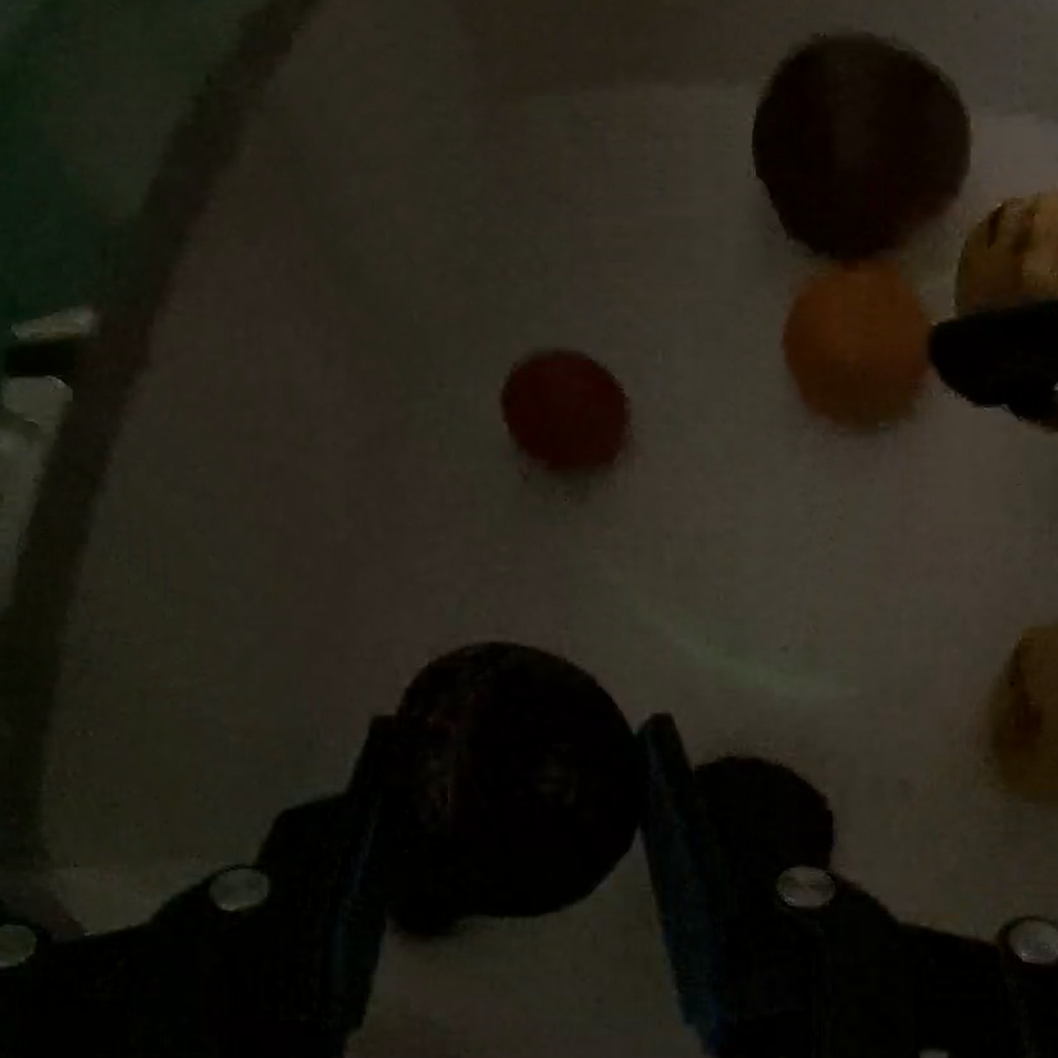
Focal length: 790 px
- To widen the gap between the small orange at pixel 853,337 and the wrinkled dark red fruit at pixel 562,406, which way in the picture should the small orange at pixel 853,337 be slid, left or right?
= right
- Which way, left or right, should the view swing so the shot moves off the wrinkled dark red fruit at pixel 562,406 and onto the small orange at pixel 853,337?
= right
